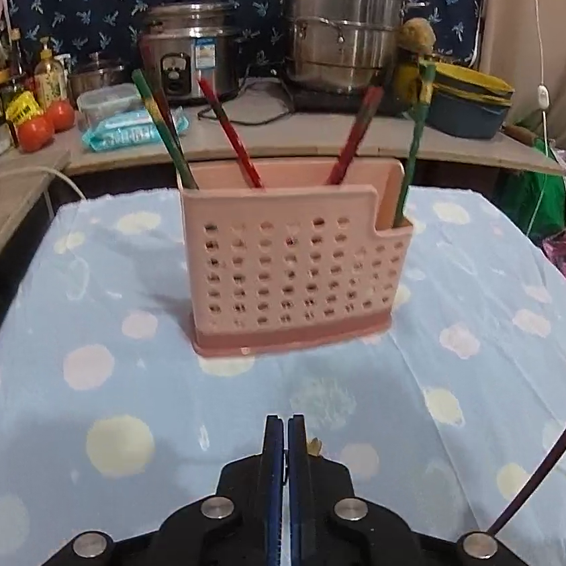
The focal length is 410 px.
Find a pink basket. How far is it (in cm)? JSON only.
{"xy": [293, 263], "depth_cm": 30.7}
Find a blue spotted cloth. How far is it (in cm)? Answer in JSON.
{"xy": [100, 423], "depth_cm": 29.2}
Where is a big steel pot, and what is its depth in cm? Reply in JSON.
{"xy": [342, 9], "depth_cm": 69.4}
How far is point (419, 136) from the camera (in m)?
0.32
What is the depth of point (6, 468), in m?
0.25
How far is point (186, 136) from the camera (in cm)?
71.5
